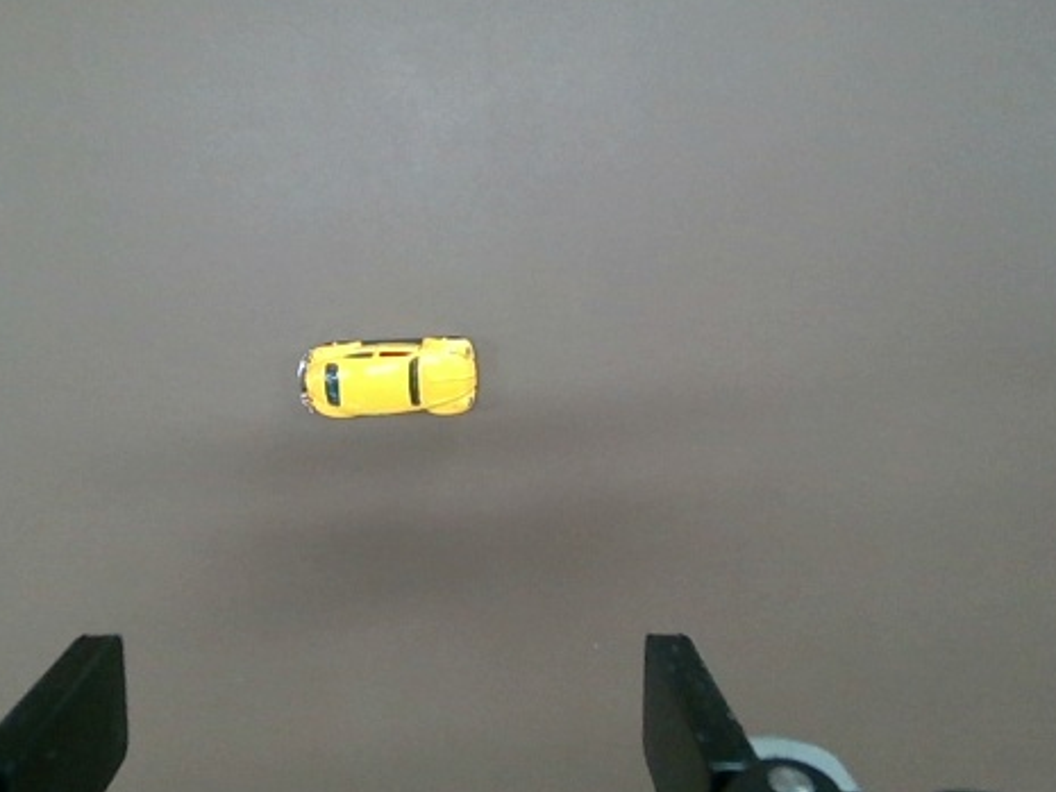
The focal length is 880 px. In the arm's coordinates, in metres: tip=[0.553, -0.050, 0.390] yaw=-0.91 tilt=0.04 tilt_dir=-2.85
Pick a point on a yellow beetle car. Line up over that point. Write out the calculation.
Yellow beetle car: pixel (423, 373)
Going straight down, the gripper lands at: (436, 339)
Error right in the picture ≈ -0.008 m
Error up in the picture ≈ -0.018 m
Picture right, in the arm's axes = (cos(yaw), sin(yaw)) = (cos(-0.91), sin(-0.91)) = (0.614, -0.790)
Picture up, in the arm's axes = (-sin(yaw), cos(yaw)) = (0.790, 0.614)
Move = error right × picture right + error up × picture up = -0.008 × (0.614, -0.790) + (-0.018) × (0.790, 0.614) = (-0.019, -0.005) m
New position = tip + move = (0.553, -0.050) + (-0.019, -0.005) = (0.534, -0.055) m
Length of the move = √((-0.019)² + (-0.005)²) = 0.01965 m
Lined up before moving (within 0.02 m)? 0.01965 < 0.02, so yes
